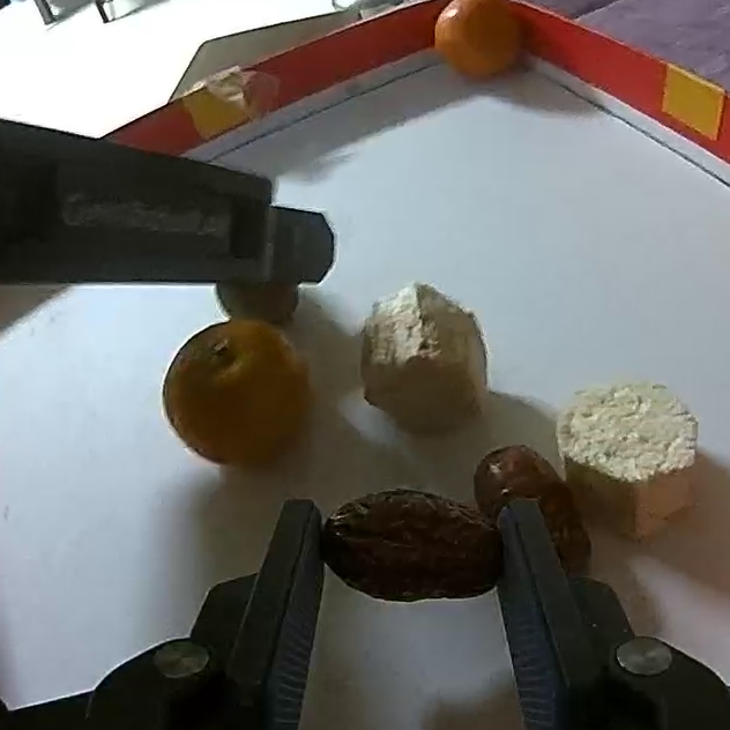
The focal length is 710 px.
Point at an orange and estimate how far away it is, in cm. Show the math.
Location: (239, 390)
Endpoints: (163, 392), (311, 392)
Size in pixels = 311 - 163 = 148 px
Real size ≈ 3.3 cm
Depth = focal length · real size / size in pixels = 710 · 3.3 / 148 = 15.8 cm
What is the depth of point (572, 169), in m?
0.220
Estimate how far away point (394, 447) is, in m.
0.160
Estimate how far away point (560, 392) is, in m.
0.163
